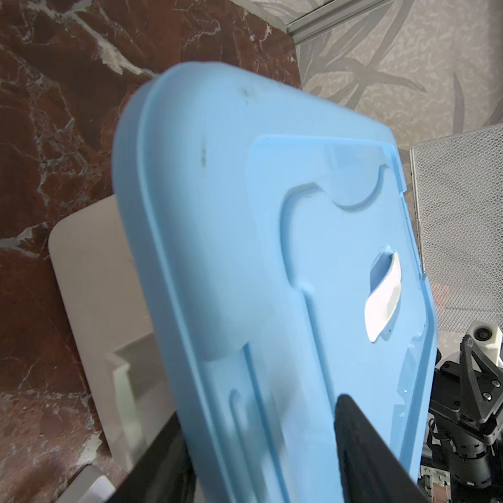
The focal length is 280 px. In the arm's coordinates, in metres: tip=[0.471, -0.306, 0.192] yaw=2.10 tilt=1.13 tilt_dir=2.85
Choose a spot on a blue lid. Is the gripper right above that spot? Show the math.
Blue lid: pixel (260, 184)
Spot straight below the gripper: (267, 413)
Gap right in the image ≈ -0.013 m
Gap up in the image ≈ 0.070 m
Image right, in the arm's axes = (cos(yaw), sin(yaw)) = (cos(2.10), sin(2.10)) = (-0.505, 0.863)
Image up, in the arm's axes = (-sin(yaw), cos(yaw)) = (-0.863, -0.505)
Move = gap right × image right + gap up × image up = -0.013 × (-0.505, 0.863) + 0.070 × (-0.863, -0.505) = (-0.054, -0.047) m
New position = tip + move = (0.471, -0.306) + (-0.054, -0.047) = (0.417, -0.353) m
Distance to move = √((-0.054)² + (-0.047)²) = 0.072 m
Lined up (within 0.02 m)? 0.072 ≥ 0.02, so no
